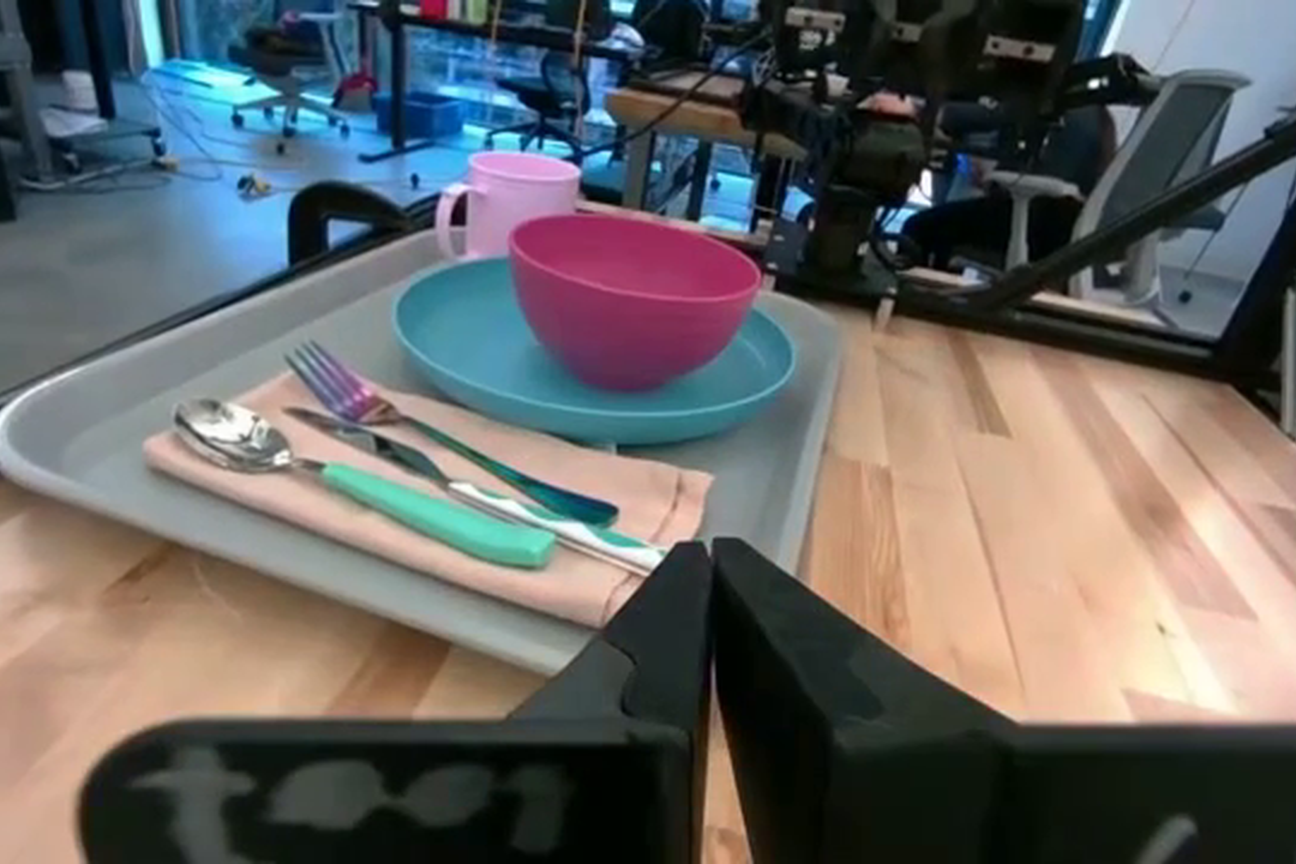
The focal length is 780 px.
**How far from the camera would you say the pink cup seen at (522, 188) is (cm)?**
60.6 cm

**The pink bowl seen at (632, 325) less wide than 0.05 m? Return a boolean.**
false

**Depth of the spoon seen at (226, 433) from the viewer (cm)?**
35.9 cm

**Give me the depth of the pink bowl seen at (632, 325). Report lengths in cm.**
41.4 cm

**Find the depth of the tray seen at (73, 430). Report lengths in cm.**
35.2 cm

